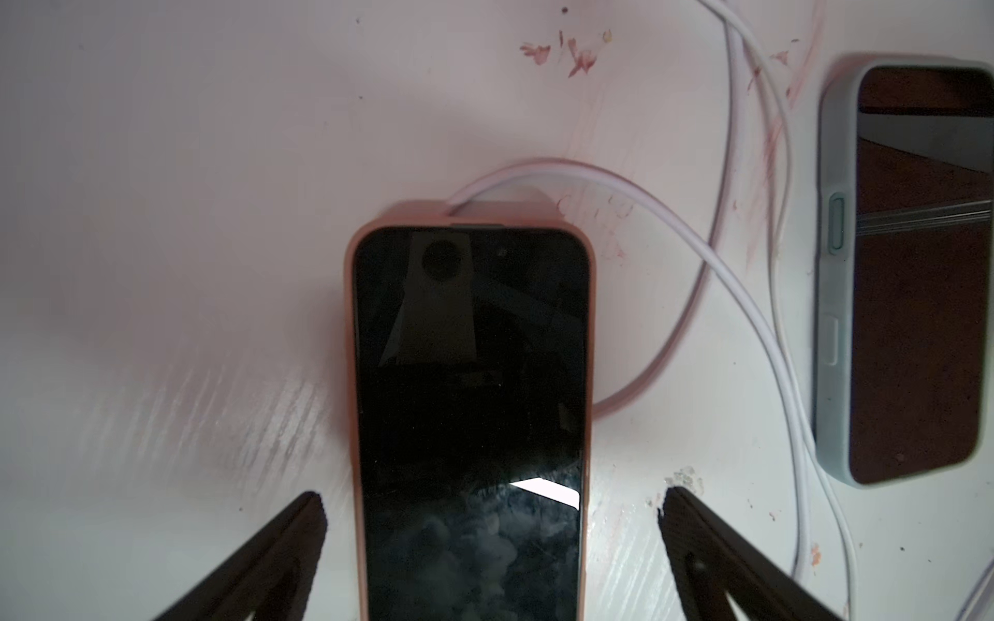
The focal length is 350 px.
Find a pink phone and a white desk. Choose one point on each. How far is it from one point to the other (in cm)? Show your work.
Pink phone: at (467, 402), depth: about 11.0 cm
White desk: at (161, 270), depth: about 10.1 cm
Difference across the image: about 9.6 cm
Depth difference = 11.0 - 10.1 = 0.9 cm
Total distance = sqrt(difference across the image^2 + depth difference^2) = sqrt(9.6^2 + 0.9^2) = 9.6 cm
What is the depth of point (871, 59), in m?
0.136
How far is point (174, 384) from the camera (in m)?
0.105
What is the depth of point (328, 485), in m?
0.116
